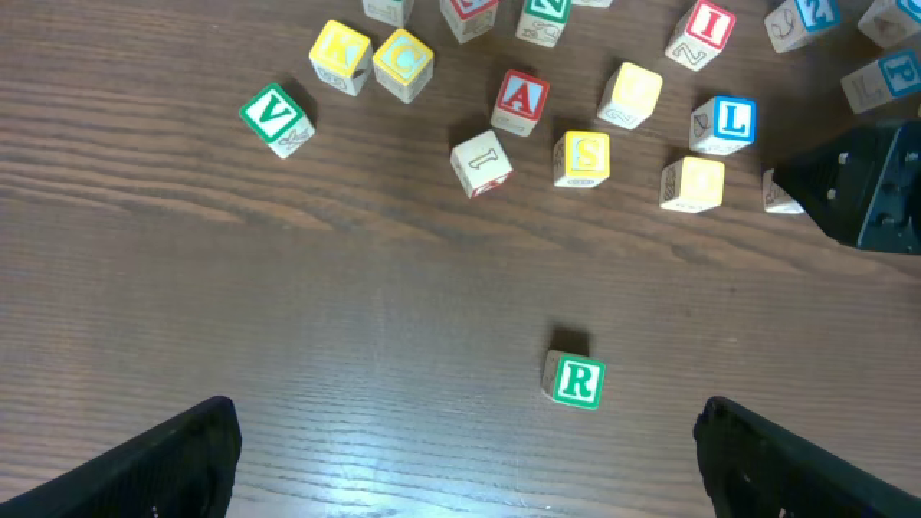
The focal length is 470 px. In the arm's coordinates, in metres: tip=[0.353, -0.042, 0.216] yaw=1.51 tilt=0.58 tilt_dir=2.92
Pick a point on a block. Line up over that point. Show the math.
Block: at (274, 115)
Spot straight below the gripper: (428, 346)
Error right in the image: about -0.100 m
Error up in the image: about 0.144 m
Image right, in the arm's axes = (cos(yaw), sin(yaw)) = (cos(1.51), sin(1.51)) = (0.061, 0.998)
Image up, in the arm's axes = (-sin(yaw), cos(yaw)) = (-0.998, 0.061)
Move = error right * image right + error up * image up = -0.100 * (0.061, 0.998) + 0.144 * (-0.998, 0.061) = (-0.150, -0.091) m
Goal = tip + move = (0.353, -0.042) + (-0.150, -0.091) = (0.203, -0.133) m
Length of the move = sqrt((-0.150)^2 + (-0.091)^2) = 0.175 m
Lined up before moving (within 0.02 m)? 0.175 >= 0.02, so no
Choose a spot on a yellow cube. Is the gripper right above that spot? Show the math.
Yellow cube: at (695, 174)
Spot straight below the gripper: (428, 346)
Error right in the image: about 0.175 m
Error up in the image: about 0.116 m
Image right, in the arm's axes = (cos(yaw), sin(yaw)) = (cos(1.51), sin(1.51)) = (0.061, 0.998)
Image up, in the arm's axes = (-sin(yaw), cos(yaw)) = (-0.998, 0.061)
Move = error right * image right + error up * image up = 0.175 * (0.061, 0.998) + 0.116 * (-0.998, 0.061) = (-0.105, 0.182) m
Goal = tip + move = (0.353, -0.042) + (-0.105, 0.182) = (0.248, 0.140) m
Length of the move = sqrt((-0.105)^2 + 0.182^2) = 0.210 m
Lined up (within 0.02 m)? 0.210 >= 0.02, so no
